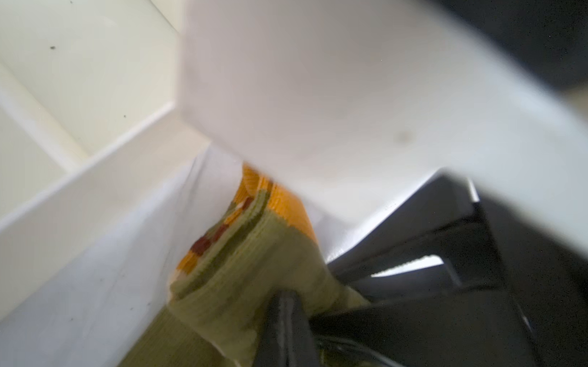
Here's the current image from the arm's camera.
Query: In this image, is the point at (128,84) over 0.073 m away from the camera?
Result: Yes
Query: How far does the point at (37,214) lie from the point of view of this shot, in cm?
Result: 4.7 cm or so.
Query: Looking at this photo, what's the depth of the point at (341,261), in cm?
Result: It's about 10.0 cm away.
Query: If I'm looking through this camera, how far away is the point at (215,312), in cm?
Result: Maybe 8.7 cm.
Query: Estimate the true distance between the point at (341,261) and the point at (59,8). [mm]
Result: Around 167 mm, point to point.
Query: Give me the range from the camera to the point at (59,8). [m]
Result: The depth is 0.105 m.
